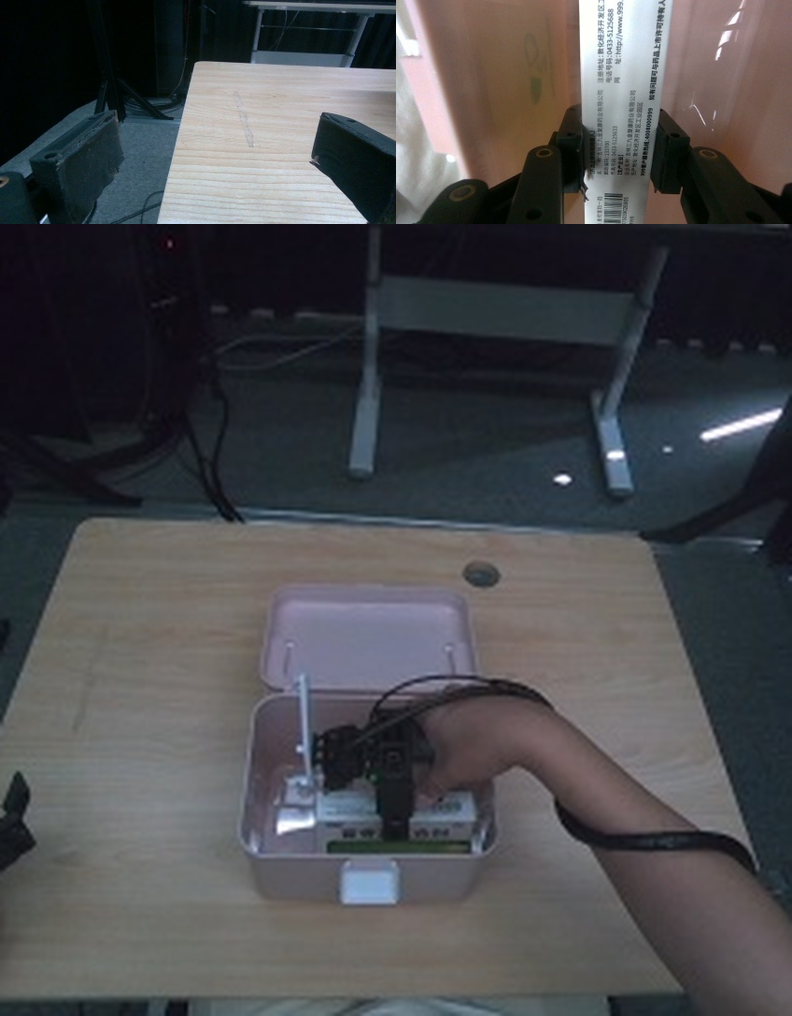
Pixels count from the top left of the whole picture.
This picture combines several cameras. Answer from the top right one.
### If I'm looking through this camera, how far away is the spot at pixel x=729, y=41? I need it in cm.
15.3 cm

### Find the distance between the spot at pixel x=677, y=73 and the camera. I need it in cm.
16.8 cm

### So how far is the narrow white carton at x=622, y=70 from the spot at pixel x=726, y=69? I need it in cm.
13.1 cm

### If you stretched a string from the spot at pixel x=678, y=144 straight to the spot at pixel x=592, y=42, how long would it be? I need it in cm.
4.8 cm

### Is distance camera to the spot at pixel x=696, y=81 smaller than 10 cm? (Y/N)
N

